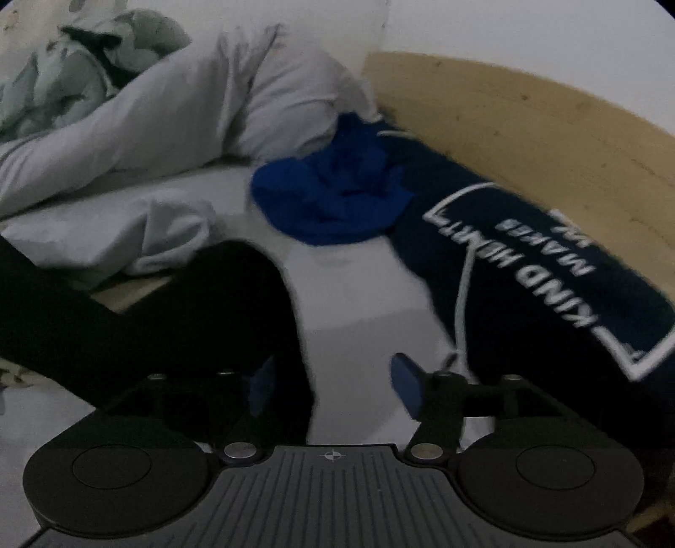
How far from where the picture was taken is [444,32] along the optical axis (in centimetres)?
73.1

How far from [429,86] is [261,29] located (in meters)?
0.51

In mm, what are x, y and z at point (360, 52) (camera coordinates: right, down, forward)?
(111, -916, 1023)

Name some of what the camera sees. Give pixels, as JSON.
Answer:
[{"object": "black garment", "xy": [177, 321]}]

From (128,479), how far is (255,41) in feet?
2.58

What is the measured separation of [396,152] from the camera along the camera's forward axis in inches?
25.63

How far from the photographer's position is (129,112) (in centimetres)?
45.3

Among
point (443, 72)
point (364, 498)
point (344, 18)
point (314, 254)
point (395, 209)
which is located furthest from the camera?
point (344, 18)

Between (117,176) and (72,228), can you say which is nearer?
(72,228)

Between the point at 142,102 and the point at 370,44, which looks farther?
the point at 370,44

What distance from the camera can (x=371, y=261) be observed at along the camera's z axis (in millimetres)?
456

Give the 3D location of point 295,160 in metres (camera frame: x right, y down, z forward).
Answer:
(-0.078, -0.249, 0.613)

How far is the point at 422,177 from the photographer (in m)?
0.56

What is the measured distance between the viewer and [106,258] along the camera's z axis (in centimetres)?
26.7

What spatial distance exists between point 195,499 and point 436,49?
1.15 metres

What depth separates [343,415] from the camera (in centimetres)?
24.6

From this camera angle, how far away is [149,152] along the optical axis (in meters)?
0.53

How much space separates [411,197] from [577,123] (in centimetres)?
39.8
